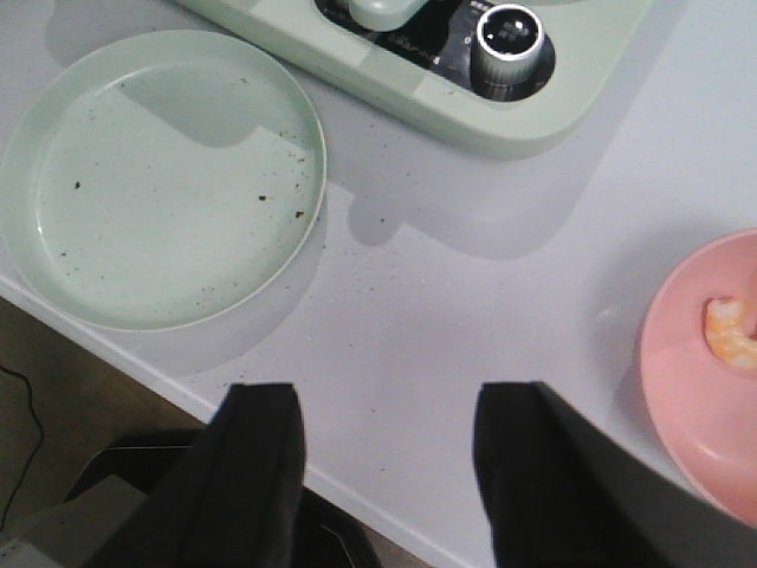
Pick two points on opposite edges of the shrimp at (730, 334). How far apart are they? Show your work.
Actual span ≈ 3.3 cm
Endpoints: (730, 298), (730, 365)
Apparent span = 365 - 298 = 67 px
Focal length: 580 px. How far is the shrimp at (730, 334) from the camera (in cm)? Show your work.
Distance from the camera = focal length · actual span / apparent span = 580 · 3.3 / 67 = 28.6 cm
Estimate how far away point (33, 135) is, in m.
0.347
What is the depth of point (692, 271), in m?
0.267
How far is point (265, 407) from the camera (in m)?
0.101
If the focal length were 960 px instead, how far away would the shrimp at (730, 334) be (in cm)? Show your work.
Distance from the camera = focal length · actual span / apparent span = 960 · 3.3 / 67 = 47.3 cm
